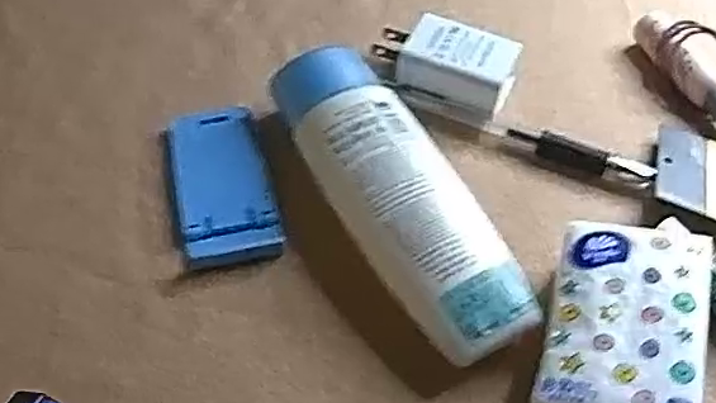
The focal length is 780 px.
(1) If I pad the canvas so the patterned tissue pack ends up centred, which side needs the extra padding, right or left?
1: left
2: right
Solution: 2
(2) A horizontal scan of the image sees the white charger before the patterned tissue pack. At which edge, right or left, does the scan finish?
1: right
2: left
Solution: 1
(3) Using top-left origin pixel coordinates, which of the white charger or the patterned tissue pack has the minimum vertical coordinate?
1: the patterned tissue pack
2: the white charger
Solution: 2
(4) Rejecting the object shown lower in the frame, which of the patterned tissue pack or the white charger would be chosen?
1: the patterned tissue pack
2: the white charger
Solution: 2
